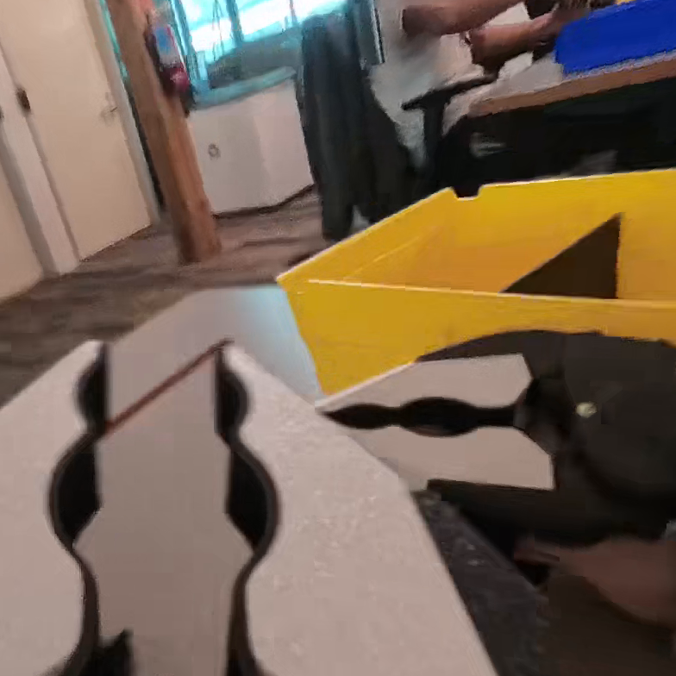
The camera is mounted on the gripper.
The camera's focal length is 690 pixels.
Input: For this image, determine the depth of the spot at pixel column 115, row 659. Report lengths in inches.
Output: about 13 inches
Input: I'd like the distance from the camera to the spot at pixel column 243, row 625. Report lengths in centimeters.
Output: about 7 centimeters
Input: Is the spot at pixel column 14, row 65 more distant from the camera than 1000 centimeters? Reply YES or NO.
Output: NO
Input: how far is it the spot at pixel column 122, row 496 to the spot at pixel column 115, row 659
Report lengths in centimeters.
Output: about 16 centimeters
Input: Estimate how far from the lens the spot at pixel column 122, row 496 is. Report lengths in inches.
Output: about 19 inches
